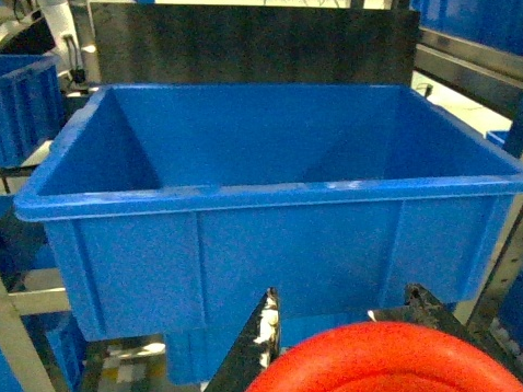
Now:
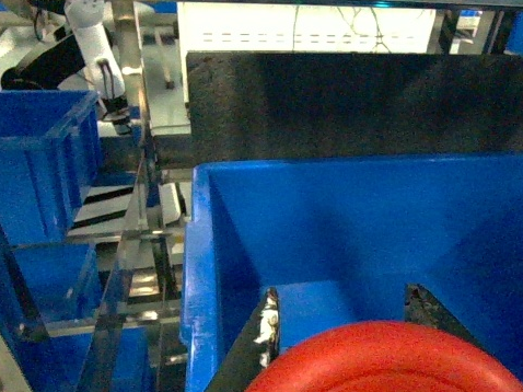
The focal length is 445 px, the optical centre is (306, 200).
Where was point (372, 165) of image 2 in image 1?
[240, 89]
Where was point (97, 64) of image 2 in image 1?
[63, 38]
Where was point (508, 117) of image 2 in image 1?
[351, 55]
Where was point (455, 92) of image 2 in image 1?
[304, 33]
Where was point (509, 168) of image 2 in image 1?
[354, 95]
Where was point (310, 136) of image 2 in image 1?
[191, 66]
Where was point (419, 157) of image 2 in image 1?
[279, 84]
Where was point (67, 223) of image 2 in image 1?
[25, 155]
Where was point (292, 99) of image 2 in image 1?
[174, 36]
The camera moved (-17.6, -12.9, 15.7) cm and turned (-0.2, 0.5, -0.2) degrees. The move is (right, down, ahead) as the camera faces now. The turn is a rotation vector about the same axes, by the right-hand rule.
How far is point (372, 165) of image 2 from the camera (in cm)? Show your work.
In image 1: (240, 89)
Lens distortion: small
Corrected for the turn = (240, 89) rotated by (0.2, -0.5, 0.2) degrees = (236, 87)
Parallax in x = 236 - 372 = -136 px
Pixels from centre = 236 - 306 = -70 px
Depth = (focal length * move right - pixels from centre * move ahead) / parallax = (445 * (-17.6) - (-70) * 15.7) / (-136) = (-7832 - (-1099)) / (-136) = -6733 / (-136) = 49.5 cm
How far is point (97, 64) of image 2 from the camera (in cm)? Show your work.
In image 1: (63, 38)
Lens distortion: small
Corrected for the turn = (63, 38) rotated by (0.2, -0.5, 0.2) degrees = (58, 35)
Parallax in x = 58 - 97 = -39 px
Pixels from centre = 58 - 306 = -248 px
Depth = (focal length * move right - pixels from centre * move ahead) / parallax = (445 * (-17.6) - (-248) * 15.7) / (-39) = (-7832 - (-3893.6)) / (-39) = -3938.4 / (-39) = 101.0 cm
